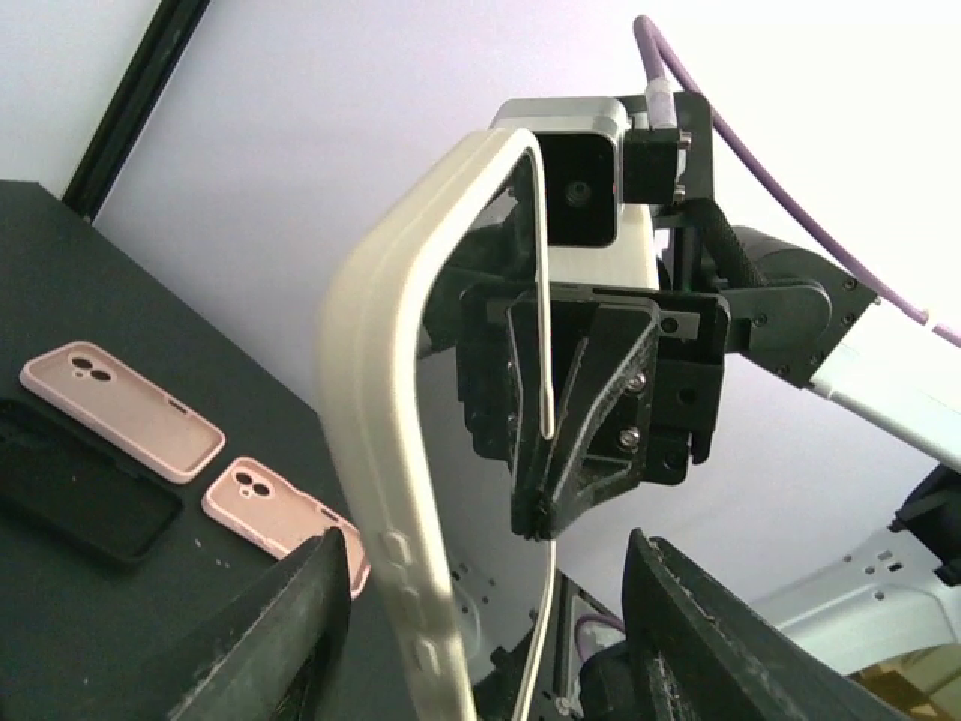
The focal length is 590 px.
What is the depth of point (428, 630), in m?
0.080
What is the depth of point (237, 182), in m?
0.705
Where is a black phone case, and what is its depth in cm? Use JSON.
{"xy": [62, 484], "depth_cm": 39.9}
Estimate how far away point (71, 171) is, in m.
0.702
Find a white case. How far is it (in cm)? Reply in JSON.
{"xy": [379, 293], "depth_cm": 6.3}
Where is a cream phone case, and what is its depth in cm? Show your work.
Location: (78, 376)
Endpoints: (43, 355), (208, 462)
Apparent span = √((208 − 43)² + (462 − 355)²) = 197 px
True span ≈ 15.4 cm
Depth = focal length × true span / apparent span = 590 × 15.4 / 197 = 46.1 cm
